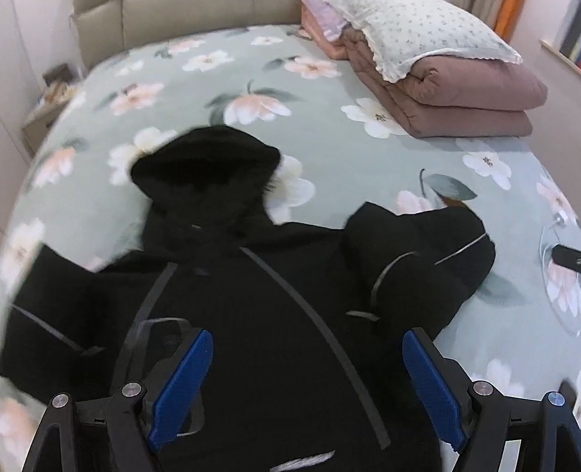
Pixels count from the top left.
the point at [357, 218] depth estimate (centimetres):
42.9
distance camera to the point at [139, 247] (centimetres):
46.0
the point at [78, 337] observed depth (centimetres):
30.2
